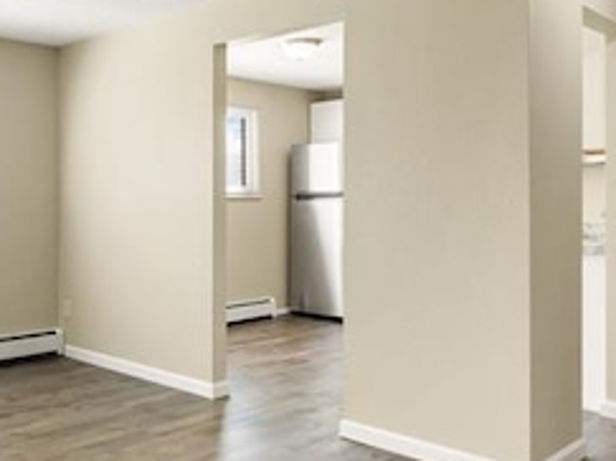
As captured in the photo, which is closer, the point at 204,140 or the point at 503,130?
the point at 503,130

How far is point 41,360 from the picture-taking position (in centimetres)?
489

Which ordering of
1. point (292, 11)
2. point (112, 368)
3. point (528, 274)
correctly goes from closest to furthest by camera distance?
point (528, 274), point (292, 11), point (112, 368)

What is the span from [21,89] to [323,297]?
12.1ft

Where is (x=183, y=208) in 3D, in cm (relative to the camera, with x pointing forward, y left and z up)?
(440, 77, 13)

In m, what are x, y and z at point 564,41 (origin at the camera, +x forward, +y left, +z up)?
(3.55, -1.05, 0.83)

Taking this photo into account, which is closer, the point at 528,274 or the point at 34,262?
the point at 528,274

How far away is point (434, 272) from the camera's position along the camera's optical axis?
11.2 ft

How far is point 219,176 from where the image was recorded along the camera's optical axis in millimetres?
4285

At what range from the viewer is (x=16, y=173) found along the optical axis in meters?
4.85

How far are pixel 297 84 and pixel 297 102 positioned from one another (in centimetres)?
26

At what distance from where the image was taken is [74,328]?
199 inches

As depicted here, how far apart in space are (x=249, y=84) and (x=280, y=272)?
1.91 meters

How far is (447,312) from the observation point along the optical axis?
3.39 m

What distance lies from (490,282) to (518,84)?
2.64 ft

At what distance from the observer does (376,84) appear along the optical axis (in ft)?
11.7

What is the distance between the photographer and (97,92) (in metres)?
4.85

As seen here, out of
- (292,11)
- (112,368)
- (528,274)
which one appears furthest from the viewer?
(112,368)

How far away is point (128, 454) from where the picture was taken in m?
3.22

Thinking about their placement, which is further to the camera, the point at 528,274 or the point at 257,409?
the point at 257,409

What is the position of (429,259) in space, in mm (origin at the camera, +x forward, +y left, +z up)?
(3427, -487, -125)

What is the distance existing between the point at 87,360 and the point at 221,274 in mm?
1376

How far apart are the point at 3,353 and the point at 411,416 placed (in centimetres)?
281
